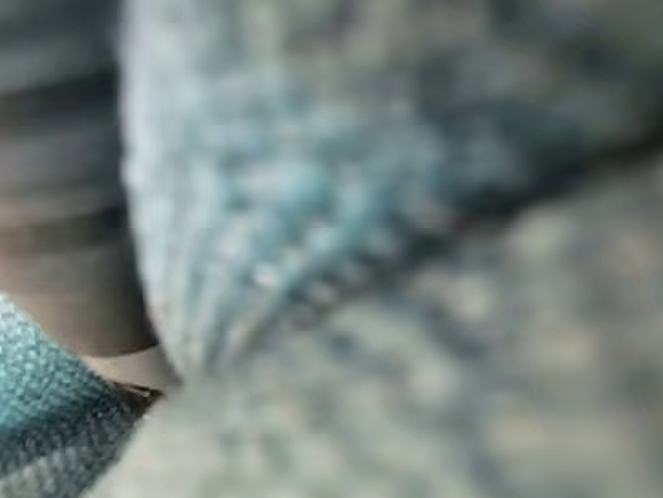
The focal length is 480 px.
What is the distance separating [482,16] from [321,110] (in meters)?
0.022

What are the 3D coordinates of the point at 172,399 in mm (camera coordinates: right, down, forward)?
(-20, 19, 61)

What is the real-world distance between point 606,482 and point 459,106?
0.041 m

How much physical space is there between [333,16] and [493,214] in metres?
0.034

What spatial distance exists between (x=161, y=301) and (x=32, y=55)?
0.032 metres

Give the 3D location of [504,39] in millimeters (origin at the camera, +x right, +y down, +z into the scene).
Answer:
(20, -24, 54)

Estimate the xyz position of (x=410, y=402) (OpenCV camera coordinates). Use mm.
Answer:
(7, 13, 43)

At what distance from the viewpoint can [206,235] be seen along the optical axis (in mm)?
54

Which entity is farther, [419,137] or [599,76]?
[419,137]

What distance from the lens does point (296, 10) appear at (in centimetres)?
5.3

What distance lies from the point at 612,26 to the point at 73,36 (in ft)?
0.160

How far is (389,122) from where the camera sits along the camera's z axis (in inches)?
2.46

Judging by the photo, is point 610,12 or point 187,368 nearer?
point 610,12

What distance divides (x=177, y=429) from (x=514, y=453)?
1.44 inches

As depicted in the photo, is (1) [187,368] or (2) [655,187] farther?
(1) [187,368]

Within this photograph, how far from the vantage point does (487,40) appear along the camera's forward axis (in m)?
0.055

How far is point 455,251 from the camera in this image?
0.044 meters

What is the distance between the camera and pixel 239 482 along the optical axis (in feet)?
0.157

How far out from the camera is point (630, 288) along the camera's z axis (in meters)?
0.037

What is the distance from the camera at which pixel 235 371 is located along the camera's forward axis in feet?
0.182

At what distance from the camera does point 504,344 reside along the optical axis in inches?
1.60
